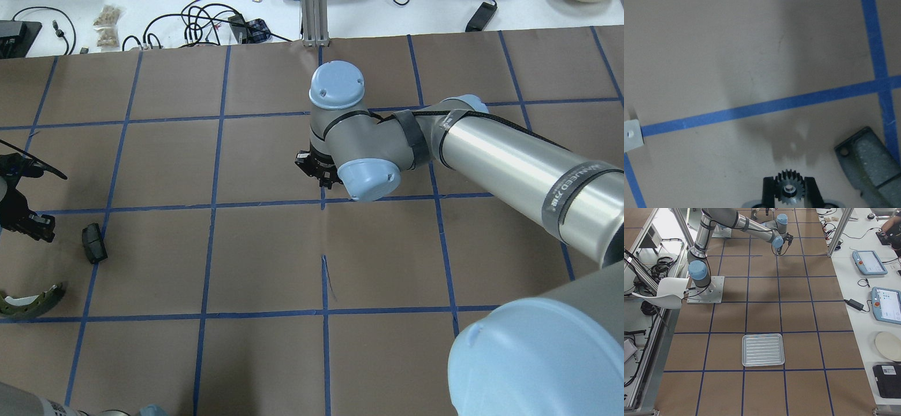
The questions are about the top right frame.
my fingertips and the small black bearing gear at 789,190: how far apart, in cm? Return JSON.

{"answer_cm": 1.5}

